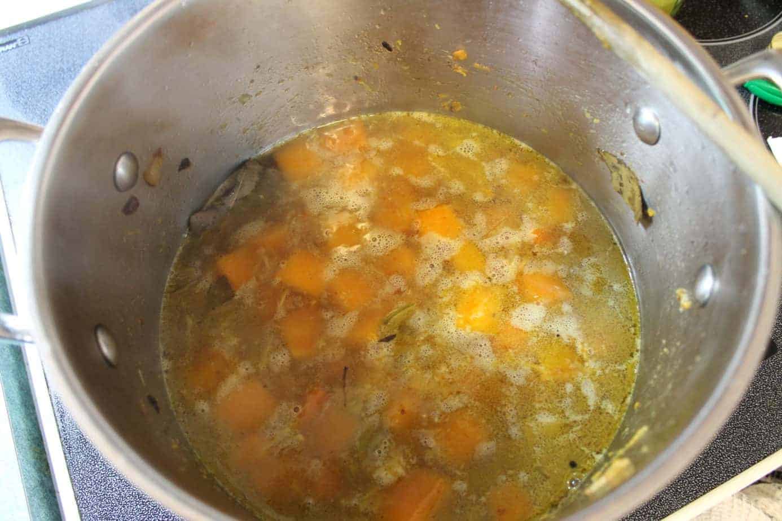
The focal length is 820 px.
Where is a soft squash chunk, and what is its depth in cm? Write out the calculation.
Position in the image: (327, 427)
Edges: (318, 392), (334, 456)
Apparent size = √((334 − 318)² + (456 − 392)²) = 66 px
Actual size ≈ 3.3 cm
Distance from the camera = focal length × actual size / apparent size = 820 × 3.3 / 66 = 41.0 cm
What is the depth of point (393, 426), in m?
0.401
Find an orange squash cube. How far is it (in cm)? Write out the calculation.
Position in the image: (245, 407)
Edges: (218, 419), (271, 395)
Apparent size = √((271 − 218)² + (419 − 395)²) = 58 px
Actual size ≈ 2.9 cm
Distance from the camera = focal length × actual size / apparent size = 820 × 2.9 / 58 = 41.0 cm
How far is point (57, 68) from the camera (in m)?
0.462
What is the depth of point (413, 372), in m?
0.413
